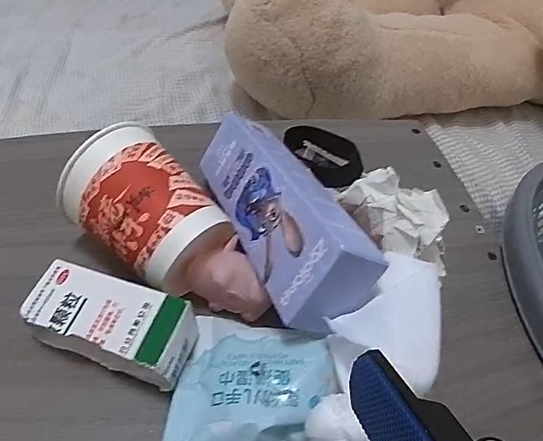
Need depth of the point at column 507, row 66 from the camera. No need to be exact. 59 cm
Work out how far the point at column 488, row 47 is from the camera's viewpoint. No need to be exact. 59 cm
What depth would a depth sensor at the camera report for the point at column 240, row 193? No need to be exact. 25 cm
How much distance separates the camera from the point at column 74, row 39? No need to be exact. 70 cm
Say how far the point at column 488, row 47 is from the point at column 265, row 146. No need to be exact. 51 cm
